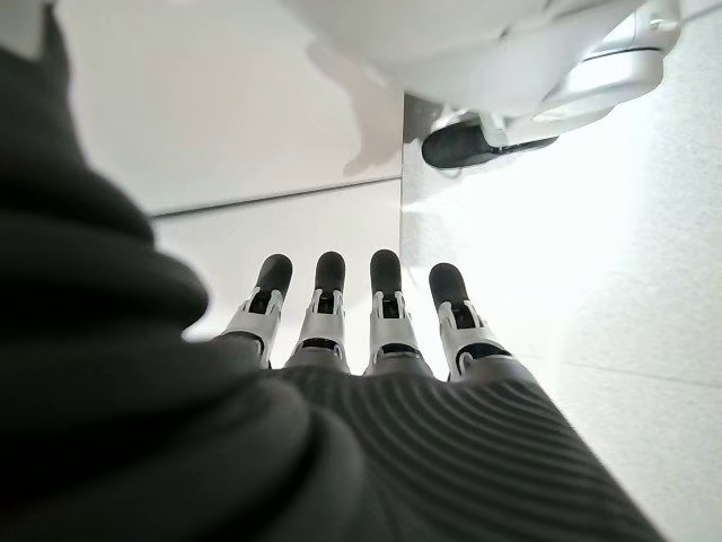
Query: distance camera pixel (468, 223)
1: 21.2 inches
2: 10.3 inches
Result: 1
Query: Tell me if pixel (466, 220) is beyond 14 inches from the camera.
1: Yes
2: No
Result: 1
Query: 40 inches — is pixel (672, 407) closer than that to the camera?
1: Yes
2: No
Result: 1
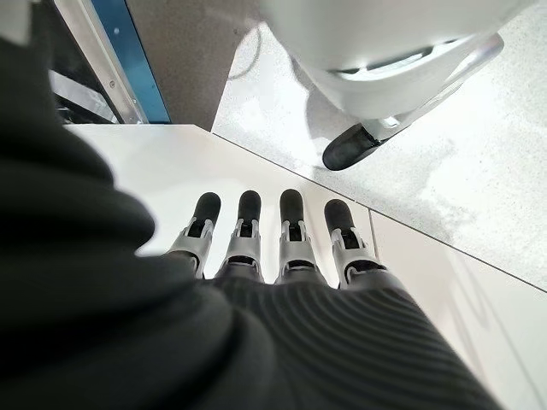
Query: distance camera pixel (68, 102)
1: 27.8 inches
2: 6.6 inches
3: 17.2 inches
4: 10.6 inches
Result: 3
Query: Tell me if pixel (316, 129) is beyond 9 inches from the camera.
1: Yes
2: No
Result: 1
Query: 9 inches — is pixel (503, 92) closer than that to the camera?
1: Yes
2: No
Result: 2
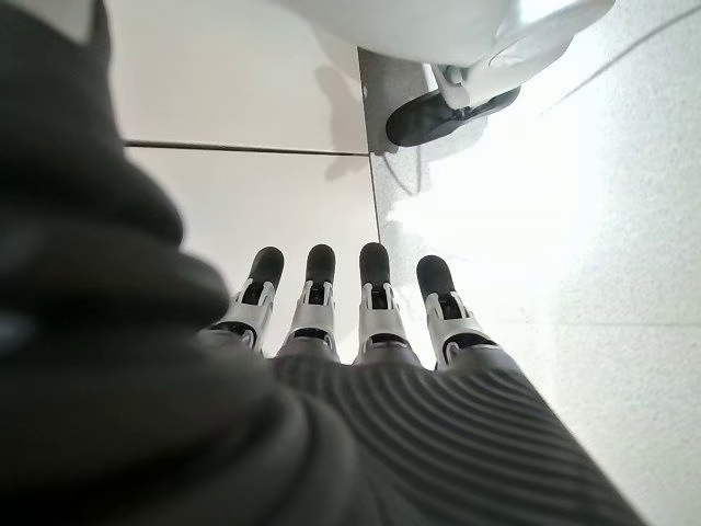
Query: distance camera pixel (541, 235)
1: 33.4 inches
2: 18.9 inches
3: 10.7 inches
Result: 2
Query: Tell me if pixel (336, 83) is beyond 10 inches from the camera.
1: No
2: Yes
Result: 2
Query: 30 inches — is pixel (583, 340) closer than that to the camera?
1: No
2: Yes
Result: 2
